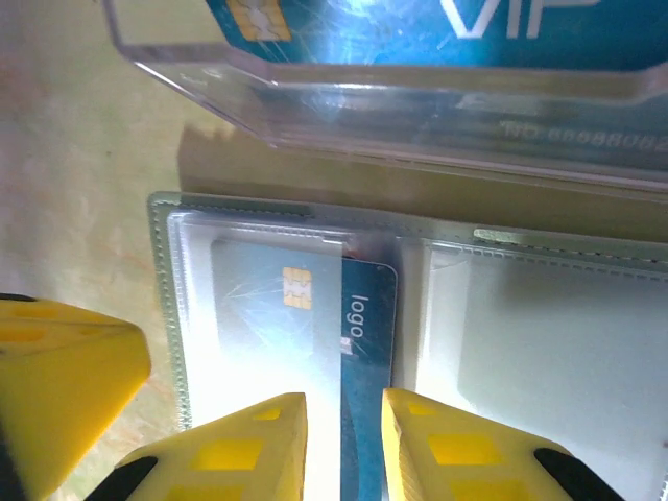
How much reach is still needed along the approach axis to get level with the blue credit card at <366, 313>, in meters?
Answer: 0.016 m
does the gripper's pointing line pass within 0.04 m of the blue credit card at <366, 313>
Answer yes or no.
Answer: yes
